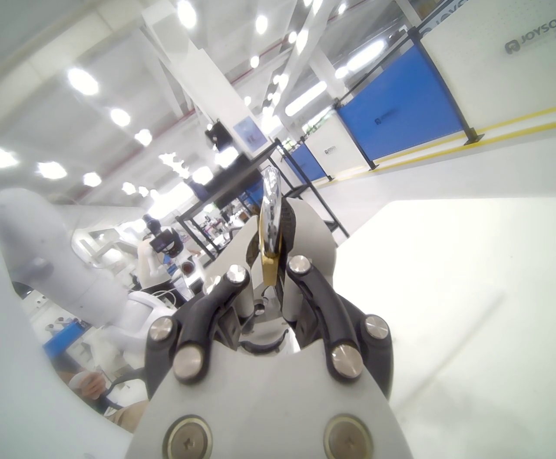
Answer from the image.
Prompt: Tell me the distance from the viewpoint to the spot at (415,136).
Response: 245 cm, roughly.

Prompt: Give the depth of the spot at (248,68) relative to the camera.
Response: About 486 cm.

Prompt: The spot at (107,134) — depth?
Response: Maybe 400 cm.

